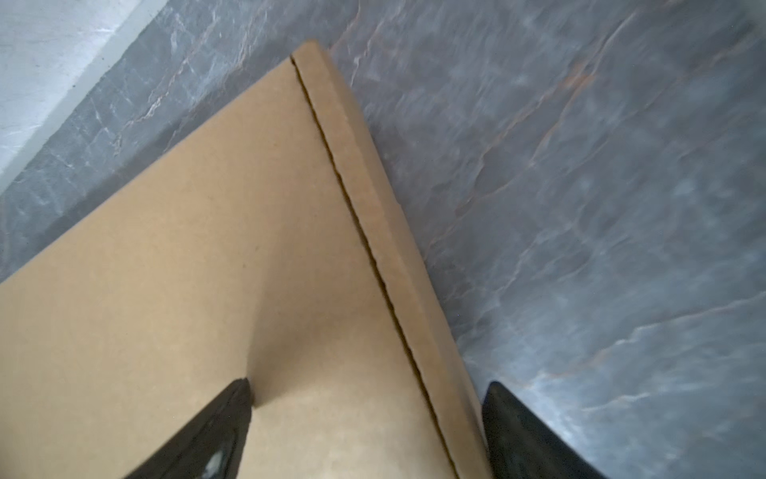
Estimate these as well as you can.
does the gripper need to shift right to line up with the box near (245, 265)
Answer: No.
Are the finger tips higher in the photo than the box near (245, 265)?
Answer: No.
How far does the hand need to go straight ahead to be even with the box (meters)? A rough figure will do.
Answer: Approx. 0.02 m.
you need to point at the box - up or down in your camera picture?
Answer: Up.
